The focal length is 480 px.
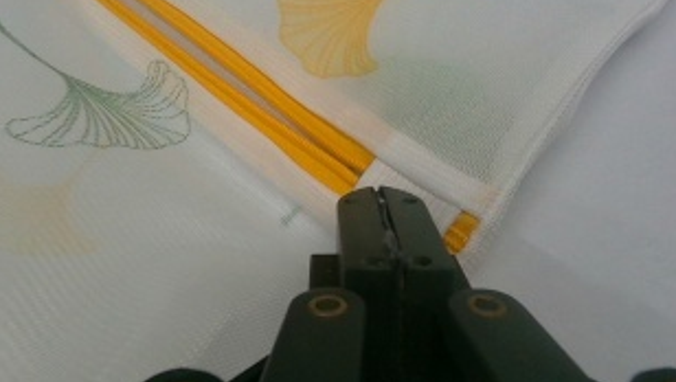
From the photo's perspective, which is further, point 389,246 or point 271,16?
point 271,16

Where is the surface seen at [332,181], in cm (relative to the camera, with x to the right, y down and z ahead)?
(-0.1, -0.2, 9.9)

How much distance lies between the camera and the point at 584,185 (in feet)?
0.34

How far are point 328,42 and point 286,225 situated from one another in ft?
0.19

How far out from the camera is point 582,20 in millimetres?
121

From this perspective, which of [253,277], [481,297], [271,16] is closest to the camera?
[481,297]

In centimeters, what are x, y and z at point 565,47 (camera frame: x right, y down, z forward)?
(5.6, -3.6, 11.9)

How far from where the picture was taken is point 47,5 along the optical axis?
6.28 inches

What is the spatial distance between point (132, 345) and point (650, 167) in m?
0.12

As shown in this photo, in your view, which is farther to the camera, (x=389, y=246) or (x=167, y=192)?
(x=167, y=192)

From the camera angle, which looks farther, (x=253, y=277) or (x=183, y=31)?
(x=183, y=31)

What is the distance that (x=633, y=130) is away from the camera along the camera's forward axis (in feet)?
0.35

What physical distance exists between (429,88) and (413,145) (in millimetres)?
27

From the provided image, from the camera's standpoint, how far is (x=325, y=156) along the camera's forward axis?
0.334 feet

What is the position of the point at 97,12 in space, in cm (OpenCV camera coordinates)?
(-7.9, -5.9, 15.8)

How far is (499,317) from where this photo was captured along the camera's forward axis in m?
0.06

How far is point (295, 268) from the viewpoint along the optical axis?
0.316 ft

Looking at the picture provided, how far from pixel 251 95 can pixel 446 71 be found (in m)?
0.05

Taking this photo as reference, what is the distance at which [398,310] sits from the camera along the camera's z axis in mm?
73

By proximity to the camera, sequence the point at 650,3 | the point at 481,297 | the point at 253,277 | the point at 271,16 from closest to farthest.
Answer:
the point at 481,297
the point at 253,277
the point at 650,3
the point at 271,16

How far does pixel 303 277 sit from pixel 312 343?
3.6cm

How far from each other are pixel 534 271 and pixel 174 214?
8.0 cm

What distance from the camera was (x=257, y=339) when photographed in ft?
0.31
